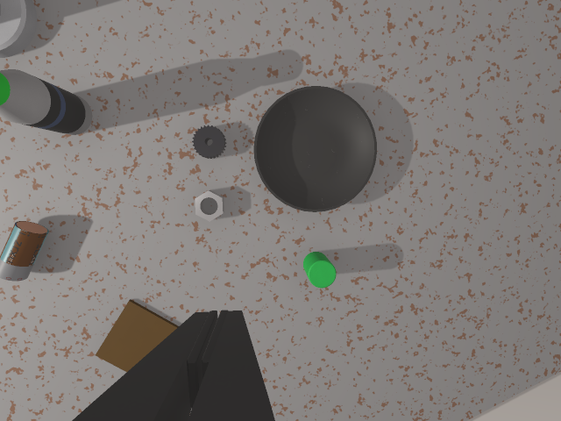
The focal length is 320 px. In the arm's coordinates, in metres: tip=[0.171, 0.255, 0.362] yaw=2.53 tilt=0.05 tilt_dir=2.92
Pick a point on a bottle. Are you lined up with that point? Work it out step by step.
Bottle: at (41, 104)
Where the gripper would land: (249, 215)
Offset right in the image ≈ -0.181 m
Offset up in the image ≈ 0.120 m
Image right, in the arm's axes = (cos(yaw), sin(yaw)) = (cos(2.53), sin(2.53)) = (-0.819, 0.574)
Image up, in the arm's axes = (-sin(yaw), cos(yaw)) = (-0.574, -0.819)
Move = offset right × image right + offset up × image up = -0.181 × (-0.819, 0.574) + 0.120 × (-0.574, -0.819) = (0.079, -0.202) m
Goal = tip + move = (0.171, 0.255) + (0.079, -0.202) = (0.250, 0.053) m
Distance to move = √(0.079² + (-0.202)²) = 0.217 m
Lined up (within 0.02 m)? 0.217 ≥ 0.02, so no
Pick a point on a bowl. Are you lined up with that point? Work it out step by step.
Bowl: at (315, 148)
Where the gripper would land: (249, 215)
Offset right in the image ≈ 0.084 m
Offset up in the image ≈ 0.079 m
Image right, in the arm's axes = (cos(yaw), sin(yaw)) = (cos(2.53), sin(2.53)) = (-0.819, 0.574)
Image up, in the arm's axes = (-sin(yaw), cos(yaw)) = (-0.574, -0.819)
Move = offset right × image right + offset up × image up = 0.084 × (-0.819, 0.574) + 0.079 × (-0.574, -0.819) = (-0.114, -0.016) m
Goal = tip + move = (0.171, 0.255) + (-0.114, -0.016) = (0.057, 0.239) m
Distance to move = √((-0.114)² + (-0.016)²) = 0.115 m
Lined up (within 0.02 m)? 0.115 ≥ 0.02, so no
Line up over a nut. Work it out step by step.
Nut: at (201, 210)
Where the gripper would land: (249, 215)
Offset right in the image ≈ -0.057 m
Offset up in the image ≈ 0.011 m
Image right, in the arm's axes = (cos(yaw), sin(yaw)) = (cos(2.53), sin(2.53)) = (-0.819, 0.574)
Image up, in the arm's axes = (-sin(yaw), cos(yaw)) = (-0.574, -0.819)
Move = offset right × image right + offset up × image up = -0.057 × (-0.819, 0.574) + 0.011 × (-0.574, -0.819) = (0.040, -0.042) m
Goal = tip + move = (0.171, 0.255) + (0.040, -0.042) = (0.211, 0.213) m
Distance to move = √(0.040² + (-0.042)²) = 0.058 m
Lined up already (within 0.02 m)? 0.058 ≥ 0.02, so no
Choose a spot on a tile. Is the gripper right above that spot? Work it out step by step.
Tile: at (134, 336)
Where the gripper would land: (249, 215)
Offset right in the image ≈ -0.151 m
Offset up in the image ≈ -0.145 m
Image right, in the arm's axes = (cos(yaw), sin(yaw)) = (cos(2.53), sin(2.53)) = (-0.819, 0.574)
Image up, in the arm's axes = (-sin(yaw), cos(yaw)) = (-0.574, -0.819)
Move = offset right × image right + offset up × image up = -0.151 × (-0.819, 0.574) + (-0.145) × (-0.574, -0.819) = (0.207, 0.032) m
Goal = tip + move = (0.171, 0.255) + (0.207, 0.032) = (0.378, 0.287) m
Distance to move = √(0.207² + 0.032²) = 0.209 m
Lined up (within 0.02 m)? 0.209 ≥ 0.02, so no
